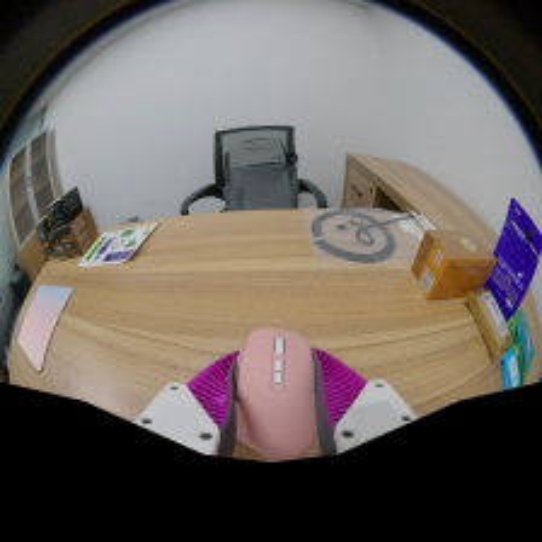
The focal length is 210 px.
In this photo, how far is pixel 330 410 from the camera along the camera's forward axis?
77 millimetres

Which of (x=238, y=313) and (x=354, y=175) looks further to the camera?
(x=354, y=175)

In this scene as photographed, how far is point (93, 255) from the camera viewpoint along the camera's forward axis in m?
0.360

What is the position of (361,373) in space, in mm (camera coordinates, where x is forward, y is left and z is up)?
(177, -89, -102)

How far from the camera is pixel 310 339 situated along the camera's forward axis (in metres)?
0.212

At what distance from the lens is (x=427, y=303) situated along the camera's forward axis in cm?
23.1

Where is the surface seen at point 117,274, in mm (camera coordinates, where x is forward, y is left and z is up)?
(306, 276, -7)

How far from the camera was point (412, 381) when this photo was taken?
159 millimetres

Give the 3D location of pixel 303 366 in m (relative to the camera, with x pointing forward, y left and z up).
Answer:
(0.125, -0.021, -0.062)

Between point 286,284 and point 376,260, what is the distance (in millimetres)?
149

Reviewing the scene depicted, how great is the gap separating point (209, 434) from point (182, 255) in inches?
12.39

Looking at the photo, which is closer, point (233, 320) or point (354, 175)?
point (233, 320)

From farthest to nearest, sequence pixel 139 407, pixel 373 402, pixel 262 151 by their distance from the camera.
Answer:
pixel 262 151, pixel 139 407, pixel 373 402

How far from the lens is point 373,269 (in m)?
0.287

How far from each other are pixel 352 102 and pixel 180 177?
139.2 cm

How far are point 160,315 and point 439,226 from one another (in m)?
0.602

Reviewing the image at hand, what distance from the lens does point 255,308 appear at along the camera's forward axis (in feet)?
0.813

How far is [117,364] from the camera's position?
0.600 ft

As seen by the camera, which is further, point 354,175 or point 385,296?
point 354,175

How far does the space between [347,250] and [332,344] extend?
0.554 ft

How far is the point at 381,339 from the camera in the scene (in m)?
0.203

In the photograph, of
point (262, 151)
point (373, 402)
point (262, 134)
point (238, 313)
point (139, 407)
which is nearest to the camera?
point (373, 402)

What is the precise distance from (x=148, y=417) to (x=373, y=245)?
36.5 cm
